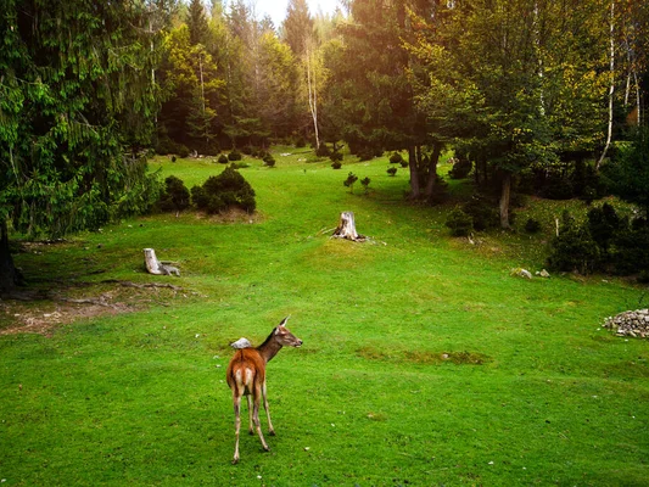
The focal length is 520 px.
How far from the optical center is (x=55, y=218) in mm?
15248

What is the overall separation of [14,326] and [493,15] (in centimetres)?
2589

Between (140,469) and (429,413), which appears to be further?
(429,413)

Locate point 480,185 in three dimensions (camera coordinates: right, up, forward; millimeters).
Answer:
(11044, 4103, 36882)

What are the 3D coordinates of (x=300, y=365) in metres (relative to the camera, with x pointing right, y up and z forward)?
(-0.60, -2.99, 12.59)

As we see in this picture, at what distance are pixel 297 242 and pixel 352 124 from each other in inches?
438

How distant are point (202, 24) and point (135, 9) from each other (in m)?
46.8

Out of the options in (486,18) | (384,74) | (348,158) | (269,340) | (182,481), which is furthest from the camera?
(348,158)

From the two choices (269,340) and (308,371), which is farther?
(308,371)

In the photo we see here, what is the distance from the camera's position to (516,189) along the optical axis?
34.5 m

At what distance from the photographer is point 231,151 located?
55268 mm

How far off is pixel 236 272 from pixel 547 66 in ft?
64.1

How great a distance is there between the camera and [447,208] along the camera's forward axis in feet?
110

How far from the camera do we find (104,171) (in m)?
16.9

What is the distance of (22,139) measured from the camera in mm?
14607

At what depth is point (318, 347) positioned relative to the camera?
14.0 meters

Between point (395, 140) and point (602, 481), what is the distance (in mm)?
26814

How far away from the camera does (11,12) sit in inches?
558

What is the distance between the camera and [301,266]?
900 inches

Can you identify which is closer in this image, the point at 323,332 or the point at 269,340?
the point at 269,340

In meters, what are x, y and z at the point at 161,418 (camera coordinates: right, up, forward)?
(-2.96, -3.17, 9.29)

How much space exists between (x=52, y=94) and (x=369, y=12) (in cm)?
2382

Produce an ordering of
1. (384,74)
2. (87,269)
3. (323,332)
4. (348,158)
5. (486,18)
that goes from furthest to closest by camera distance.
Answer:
(348,158) > (384,74) > (486,18) > (87,269) > (323,332)
